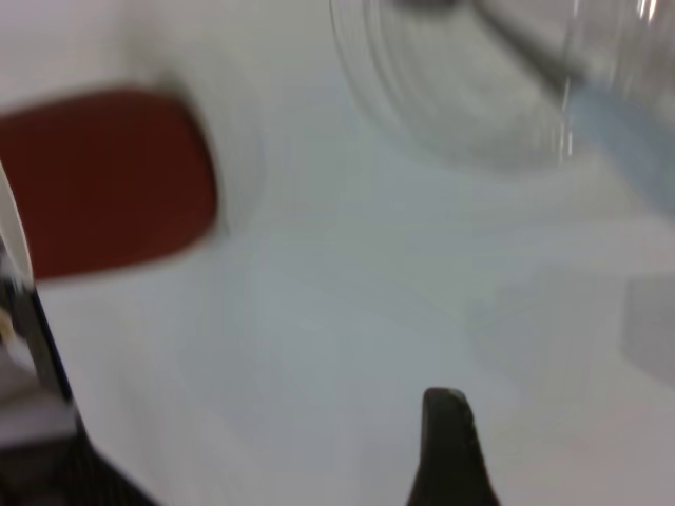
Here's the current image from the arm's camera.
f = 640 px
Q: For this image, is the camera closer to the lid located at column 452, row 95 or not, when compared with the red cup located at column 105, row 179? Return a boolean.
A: true
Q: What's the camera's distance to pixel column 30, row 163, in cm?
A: About 26.4 centimetres from the camera.
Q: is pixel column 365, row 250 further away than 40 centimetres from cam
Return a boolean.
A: false
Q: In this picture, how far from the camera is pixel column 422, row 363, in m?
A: About 0.227 metres.
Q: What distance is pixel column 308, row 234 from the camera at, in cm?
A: 26.2 centimetres.
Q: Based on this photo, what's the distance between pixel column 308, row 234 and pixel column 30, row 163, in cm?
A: Roughly 11.7 centimetres in a straight line.
